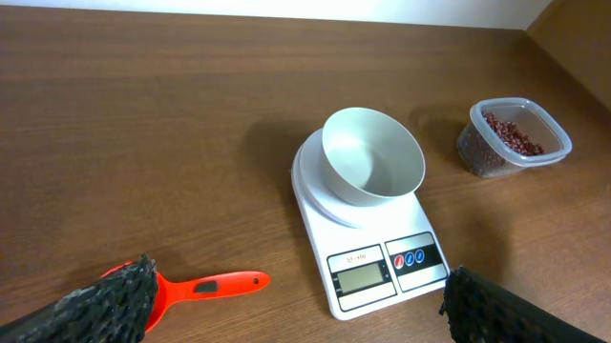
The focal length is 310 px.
If the gripper moved right, as seen from its wrist camera, would that carry it toward the scoop seen at x=205, y=284?
Answer: No.
If you had to point to where the scoop seen at x=205, y=284 isn't, would you point right or left of centre?
Answer: Right.
